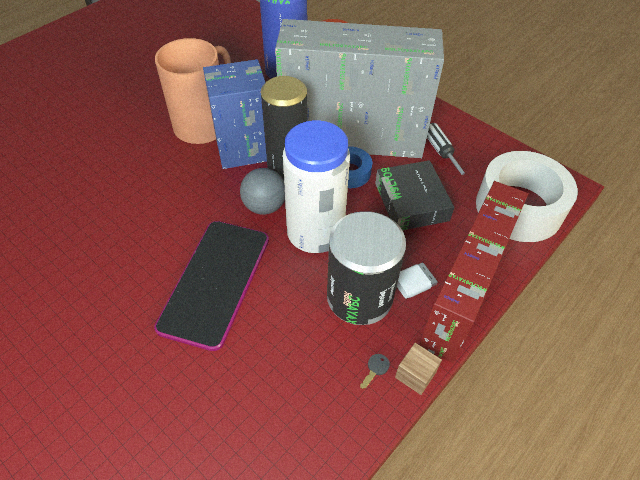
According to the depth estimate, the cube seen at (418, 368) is 52.6 centimetres from the camera.
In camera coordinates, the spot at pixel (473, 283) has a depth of 51.5 centimetres.
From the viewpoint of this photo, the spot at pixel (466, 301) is 50.3 centimetres away.
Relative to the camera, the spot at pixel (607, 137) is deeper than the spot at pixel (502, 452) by 73.4 centimetres.
